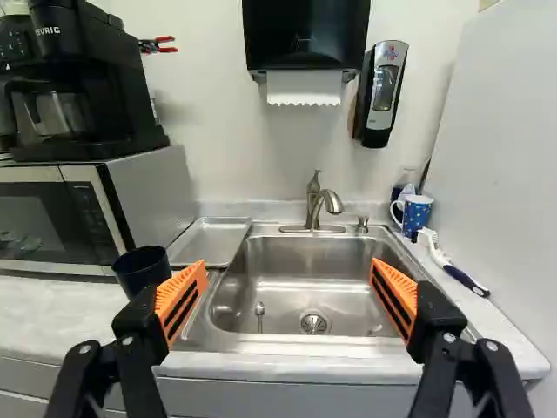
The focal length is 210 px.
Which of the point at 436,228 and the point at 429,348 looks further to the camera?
the point at 436,228

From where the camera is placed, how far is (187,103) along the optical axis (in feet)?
2.477

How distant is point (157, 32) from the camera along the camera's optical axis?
2.185 ft

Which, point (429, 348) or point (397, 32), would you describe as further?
point (397, 32)

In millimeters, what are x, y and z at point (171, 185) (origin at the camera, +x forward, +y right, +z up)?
(691, -384, 106)

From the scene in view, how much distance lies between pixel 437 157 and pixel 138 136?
962 millimetres

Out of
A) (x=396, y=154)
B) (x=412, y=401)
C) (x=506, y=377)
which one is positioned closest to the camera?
(x=506, y=377)

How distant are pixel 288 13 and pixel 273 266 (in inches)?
30.01

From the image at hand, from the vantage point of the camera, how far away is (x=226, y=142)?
0.810m

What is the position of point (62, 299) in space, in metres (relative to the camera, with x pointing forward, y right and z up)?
(0.527, -0.586, -0.212)

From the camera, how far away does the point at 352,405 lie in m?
0.433

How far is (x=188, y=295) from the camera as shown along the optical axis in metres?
0.153

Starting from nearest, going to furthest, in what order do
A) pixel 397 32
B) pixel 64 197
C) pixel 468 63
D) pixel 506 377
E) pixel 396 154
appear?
pixel 506 377, pixel 64 197, pixel 468 63, pixel 397 32, pixel 396 154

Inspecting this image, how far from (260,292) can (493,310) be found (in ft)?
2.252

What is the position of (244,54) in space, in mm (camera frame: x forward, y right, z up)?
(685, -140, 543)

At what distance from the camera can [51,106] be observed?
51.0 cm

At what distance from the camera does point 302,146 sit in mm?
808

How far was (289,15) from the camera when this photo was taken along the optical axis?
18.44 inches

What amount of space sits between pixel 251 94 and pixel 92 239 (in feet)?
2.129

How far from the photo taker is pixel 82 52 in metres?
0.416

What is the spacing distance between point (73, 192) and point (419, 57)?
3.423 ft

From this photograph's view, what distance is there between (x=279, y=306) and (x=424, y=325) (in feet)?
2.307

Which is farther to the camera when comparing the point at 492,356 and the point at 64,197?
the point at 64,197
